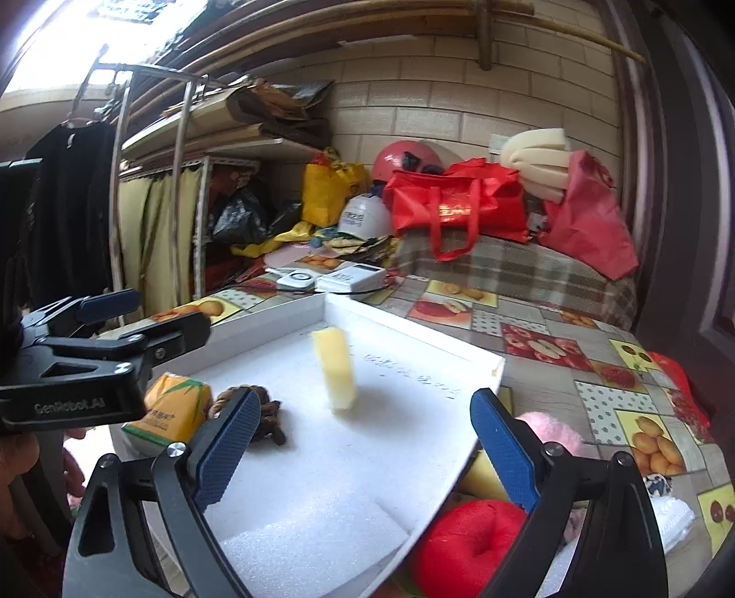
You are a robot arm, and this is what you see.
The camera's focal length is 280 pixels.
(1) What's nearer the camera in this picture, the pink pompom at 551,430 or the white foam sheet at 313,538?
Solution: white foam sheet
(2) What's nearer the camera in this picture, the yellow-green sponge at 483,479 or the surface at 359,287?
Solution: yellow-green sponge at 483,479
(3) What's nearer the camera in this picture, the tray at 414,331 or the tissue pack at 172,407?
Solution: tissue pack
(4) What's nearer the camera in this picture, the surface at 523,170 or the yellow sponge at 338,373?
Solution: yellow sponge at 338,373
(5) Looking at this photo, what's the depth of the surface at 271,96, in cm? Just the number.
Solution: 71.9
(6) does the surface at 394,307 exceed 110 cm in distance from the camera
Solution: No
